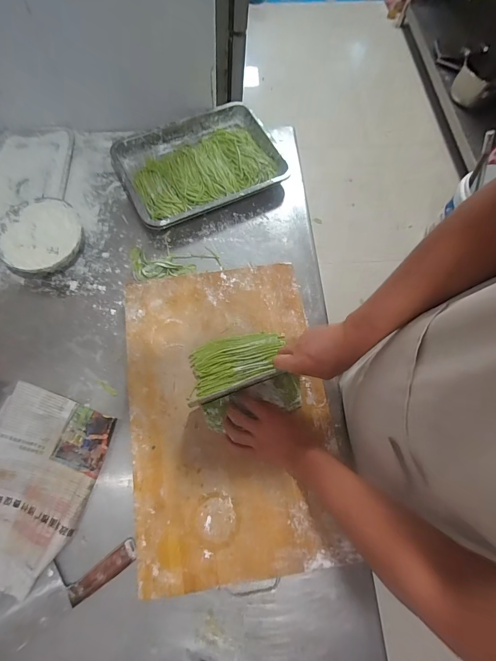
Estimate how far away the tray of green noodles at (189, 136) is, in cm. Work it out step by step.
Edges: (125, 191), (269, 135)
True size ~ 38.4 cm
Size in the image = sqrt((269 - 125)**2 + (191 - 135)**2) = 155 px
Focal length ~ 330 px
Distance from the camera = focal length * true size / size in the image = 330 * 38.4 / 155 = 81.8 cm
